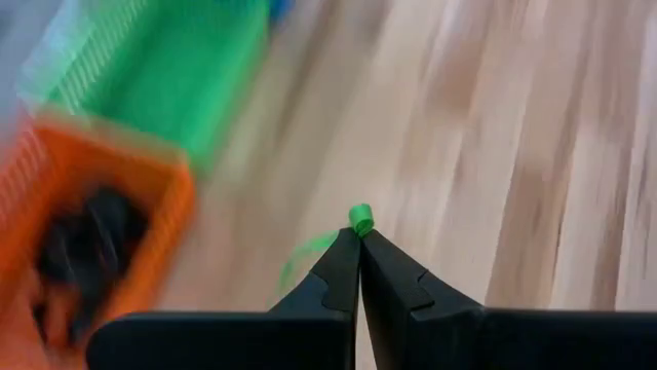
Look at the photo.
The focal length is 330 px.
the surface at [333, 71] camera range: 0.278 metres
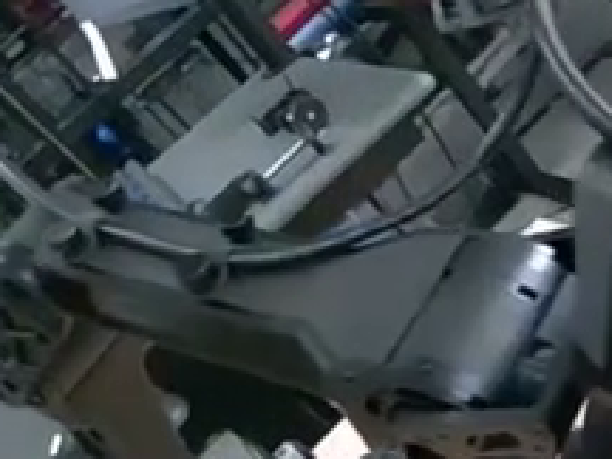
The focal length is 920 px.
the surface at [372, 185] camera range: 1.032 metres
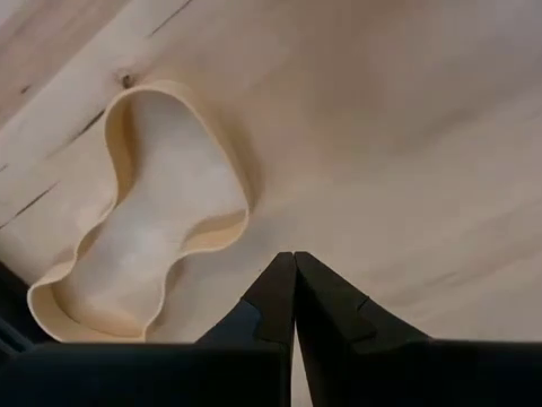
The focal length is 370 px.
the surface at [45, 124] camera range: 0.140 metres
